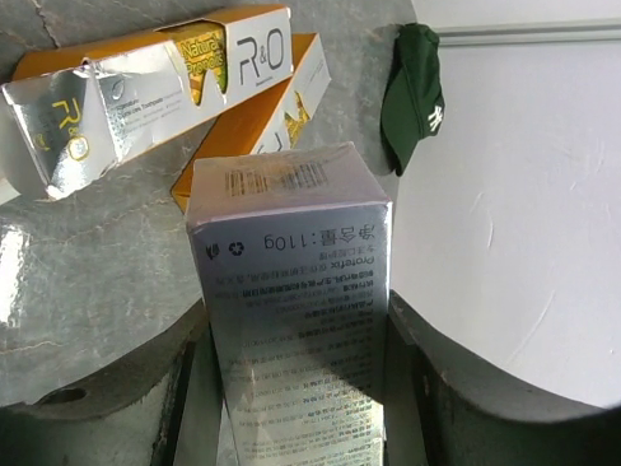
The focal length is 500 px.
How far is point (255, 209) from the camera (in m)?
0.101
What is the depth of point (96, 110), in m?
0.208
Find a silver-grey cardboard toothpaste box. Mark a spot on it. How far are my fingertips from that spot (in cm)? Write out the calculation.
Where the fingertips would meet: at (304, 300), depth ≈ 14.9 cm
Silver-grey cardboard toothpaste box: at (290, 228), depth ≈ 10.1 cm
Forward = object depth − fingertip depth = 10.1 − 14.9 = -4.8 cm
Right of the fingertips ≈ -0.2 cm
Down from the fingertips ≈ -2.0 cm
Straight-line distance = √(forward² + right² + down²) = √((-4.8)² + (-0.2)² + (-2.0)²) = 5.2 cm
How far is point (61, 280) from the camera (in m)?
0.247
